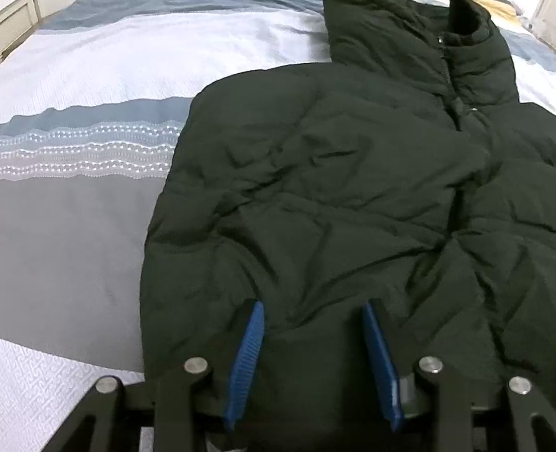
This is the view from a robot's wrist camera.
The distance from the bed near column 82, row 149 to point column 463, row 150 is 317 millimetres.
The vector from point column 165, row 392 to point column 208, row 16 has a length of 555 millimetres.
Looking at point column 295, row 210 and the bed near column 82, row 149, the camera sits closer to point column 295, row 210.
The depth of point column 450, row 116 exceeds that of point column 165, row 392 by 175 millimetres.
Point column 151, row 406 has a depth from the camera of 67 millimetres.
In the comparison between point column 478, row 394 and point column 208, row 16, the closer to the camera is point column 478, row 394.
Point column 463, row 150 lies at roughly 150 millimetres from the camera.
